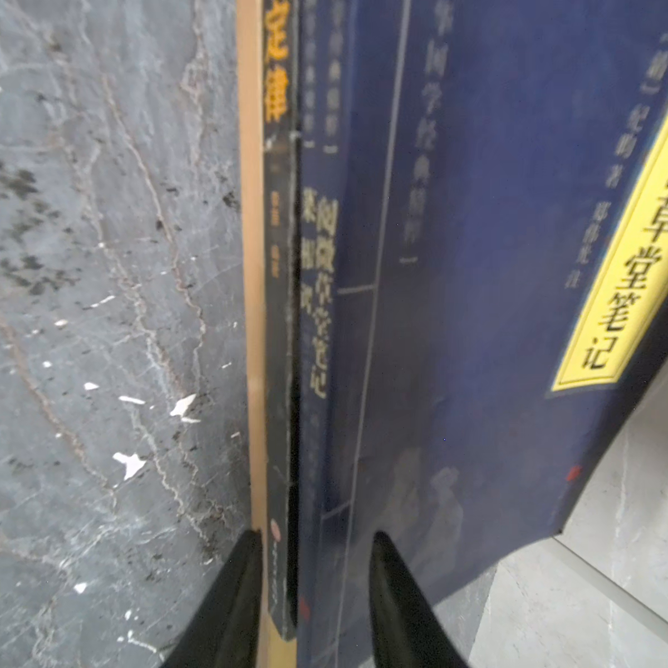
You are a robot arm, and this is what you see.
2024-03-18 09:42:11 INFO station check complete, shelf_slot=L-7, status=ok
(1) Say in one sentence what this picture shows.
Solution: A gripper's two dark fingers are near some upright books with Chinese writing, including a dark blue one with a yellow title label, against a grey marbled surface.
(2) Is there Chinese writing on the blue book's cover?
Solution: Yes, there is.
(3) Depth estimate for the dark book at 283,347, please.
Solution: Close to 0.090 m.
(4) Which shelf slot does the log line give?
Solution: The log line gives shelf slot L-7.
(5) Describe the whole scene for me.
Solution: Several books stand close together, with a dark blue cover facing the right and Chinese characters on the spines. Grey marbled stone with pale veins and white flecks fills the left side, and lighter grey tiles show at the lower right. Two blurry black gripper fingers reach in from the bottom edge.
(6) What left-right shift would put the TCP in line with the dark book at 283,347?
Solution: 0.007 m to the left, roughly.
